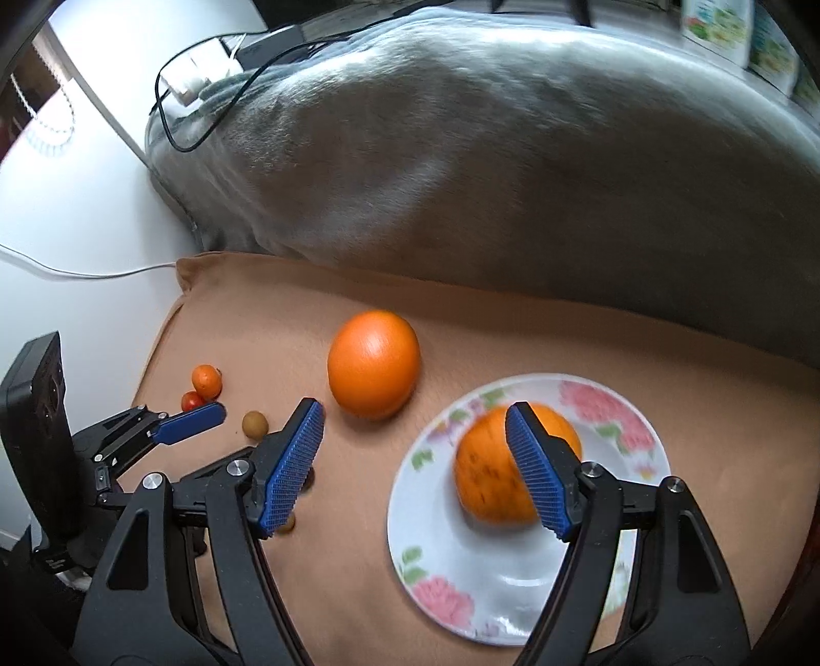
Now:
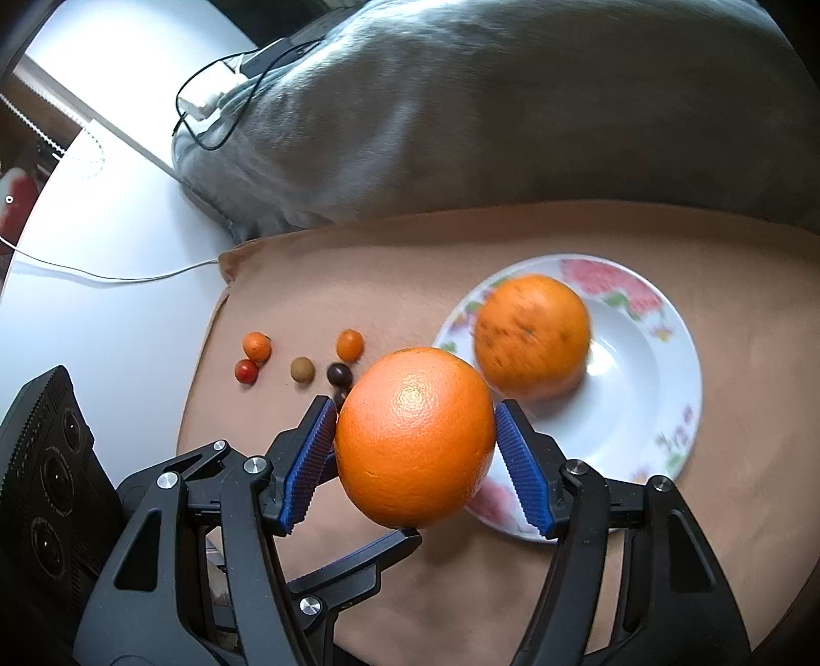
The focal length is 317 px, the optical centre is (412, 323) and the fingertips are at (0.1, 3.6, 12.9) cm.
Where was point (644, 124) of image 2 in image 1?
[693, 254]
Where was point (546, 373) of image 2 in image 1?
[526, 515]
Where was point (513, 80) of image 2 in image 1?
[580, 176]
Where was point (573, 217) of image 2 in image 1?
[580, 323]
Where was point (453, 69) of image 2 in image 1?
[513, 141]
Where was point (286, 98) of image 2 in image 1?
[280, 109]
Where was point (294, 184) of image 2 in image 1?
[270, 211]
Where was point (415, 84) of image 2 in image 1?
[454, 142]
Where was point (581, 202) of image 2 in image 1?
[592, 307]
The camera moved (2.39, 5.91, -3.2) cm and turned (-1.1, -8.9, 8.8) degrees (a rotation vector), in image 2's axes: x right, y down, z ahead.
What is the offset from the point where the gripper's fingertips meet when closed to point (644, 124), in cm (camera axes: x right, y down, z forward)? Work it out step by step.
In image 1: (693, 254)
Lens distortion: too large to triangulate
Depth ≈ 12.7 cm
Right of the camera ≈ 14.6 cm
Down from the camera ≈ -12.5 cm
Offset = (right, down, depth) - fingertips = (14.6, -12.5, 12.7) - (0.1, 3.6, 12.9) = (14.5, -16.1, -0.2) cm
Would closing now pinch that exact spot? no
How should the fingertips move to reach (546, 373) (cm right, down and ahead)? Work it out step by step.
In image 1: (526, 515)
Lens distortion: too large to triangulate
Depth ≈ 15.7 cm
Right of the camera ≈ 7.2 cm
Down from the camera ≈ 2.6 cm
Offset = (right, down, depth) - fingertips = (7.2, 2.6, 15.7) - (0.1, 3.6, 12.9) = (7.1, -1.0, 2.8) cm
Would closing now pinch that exact spot? no
